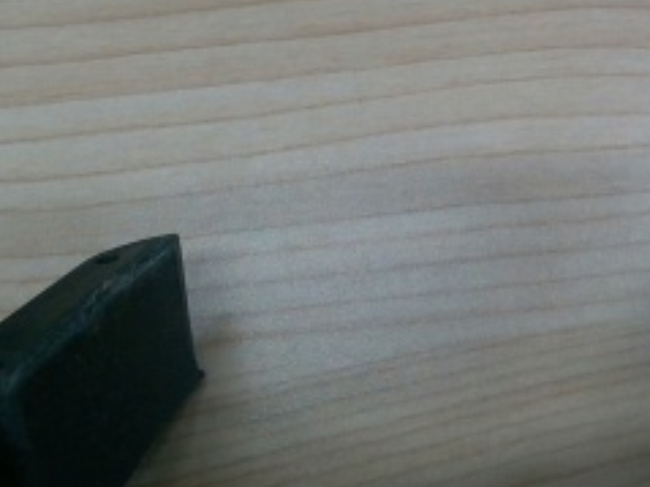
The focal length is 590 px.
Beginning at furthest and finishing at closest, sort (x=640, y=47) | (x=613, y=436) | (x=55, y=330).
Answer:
(x=640, y=47) → (x=613, y=436) → (x=55, y=330)

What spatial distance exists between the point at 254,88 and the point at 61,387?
0.08m

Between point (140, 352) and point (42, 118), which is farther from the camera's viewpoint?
point (42, 118)

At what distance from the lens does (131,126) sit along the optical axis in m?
0.12

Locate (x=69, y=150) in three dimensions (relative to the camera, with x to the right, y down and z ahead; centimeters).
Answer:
(-4.9, -1.8, 12.3)

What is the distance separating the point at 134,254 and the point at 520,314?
0.06m

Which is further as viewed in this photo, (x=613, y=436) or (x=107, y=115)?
(x=107, y=115)

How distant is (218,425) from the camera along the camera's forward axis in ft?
0.32

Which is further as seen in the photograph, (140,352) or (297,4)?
(297,4)

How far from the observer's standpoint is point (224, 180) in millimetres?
115

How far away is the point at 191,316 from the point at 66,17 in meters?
0.08

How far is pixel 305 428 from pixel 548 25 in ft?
0.32

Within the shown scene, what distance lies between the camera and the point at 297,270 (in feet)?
0.35

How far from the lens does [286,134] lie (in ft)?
0.39

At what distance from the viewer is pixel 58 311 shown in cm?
6.9

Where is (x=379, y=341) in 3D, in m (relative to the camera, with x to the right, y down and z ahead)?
(0.009, 0.016, 0.098)

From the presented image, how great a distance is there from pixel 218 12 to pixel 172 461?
93mm

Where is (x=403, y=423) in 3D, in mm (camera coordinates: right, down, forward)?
(13, 28, 92)

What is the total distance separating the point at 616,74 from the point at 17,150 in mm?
120

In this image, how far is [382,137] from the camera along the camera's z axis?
115 millimetres

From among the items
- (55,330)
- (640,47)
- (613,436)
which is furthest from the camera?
(640,47)

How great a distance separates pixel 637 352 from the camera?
9.1cm

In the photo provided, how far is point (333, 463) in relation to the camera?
0.299ft
